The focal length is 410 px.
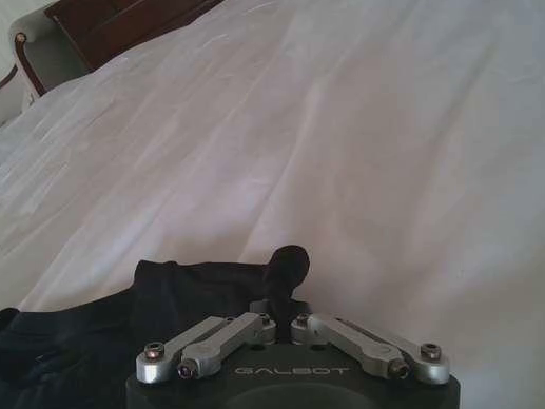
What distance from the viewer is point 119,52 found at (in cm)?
265.1

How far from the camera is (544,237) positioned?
190mm

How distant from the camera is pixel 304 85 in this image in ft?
1.417

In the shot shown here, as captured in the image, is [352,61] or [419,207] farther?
[352,61]

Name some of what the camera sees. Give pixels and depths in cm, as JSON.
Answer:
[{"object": "shirt", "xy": [52, 369], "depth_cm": 27.0}]

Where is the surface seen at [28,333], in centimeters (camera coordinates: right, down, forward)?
(-18.9, 10.0, 30.8)

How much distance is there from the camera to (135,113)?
66.1 cm

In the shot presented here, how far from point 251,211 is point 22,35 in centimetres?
266.3

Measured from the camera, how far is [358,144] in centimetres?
31.4

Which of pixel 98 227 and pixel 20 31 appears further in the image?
pixel 20 31

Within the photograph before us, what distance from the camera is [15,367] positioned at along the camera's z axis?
28.9 centimetres

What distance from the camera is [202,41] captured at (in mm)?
825

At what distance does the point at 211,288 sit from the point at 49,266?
0.227m

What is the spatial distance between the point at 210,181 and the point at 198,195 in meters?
0.018

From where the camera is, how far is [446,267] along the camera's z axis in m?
0.205

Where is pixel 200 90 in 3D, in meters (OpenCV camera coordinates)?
(-0.103, -0.164, 0.592)

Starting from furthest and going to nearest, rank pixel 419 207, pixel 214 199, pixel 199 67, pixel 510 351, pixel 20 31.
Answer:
pixel 20 31, pixel 199 67, pixel 214 199, pixel 419 207, pixel 510 351

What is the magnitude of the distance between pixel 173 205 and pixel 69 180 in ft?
0.881
